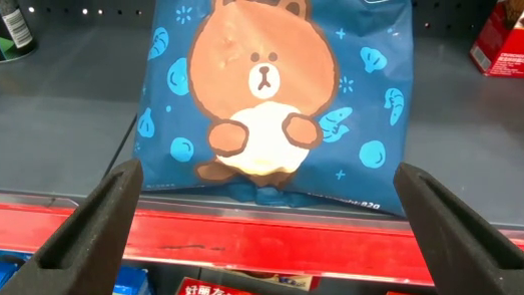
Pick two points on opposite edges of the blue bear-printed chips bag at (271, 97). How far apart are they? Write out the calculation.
Real size ≈ 16.5 cm
Opposite edges: (144, 88), (407, 107)
Size in pixels = √((407 - 144)² + (107 - 88)²) = 264 px
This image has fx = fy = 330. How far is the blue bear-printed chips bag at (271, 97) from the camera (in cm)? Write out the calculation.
Depth = focal length × real size / size in pixels = 330 × 16.5 / 264 = 20.6 cm
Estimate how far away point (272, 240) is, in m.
0.236
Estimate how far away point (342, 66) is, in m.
0.195
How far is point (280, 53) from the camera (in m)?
0.186
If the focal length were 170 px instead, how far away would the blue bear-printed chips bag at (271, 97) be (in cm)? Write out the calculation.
Depth = focal length × real size / size in pixels = 170 × 16.5 / 264 = 10.6 cm
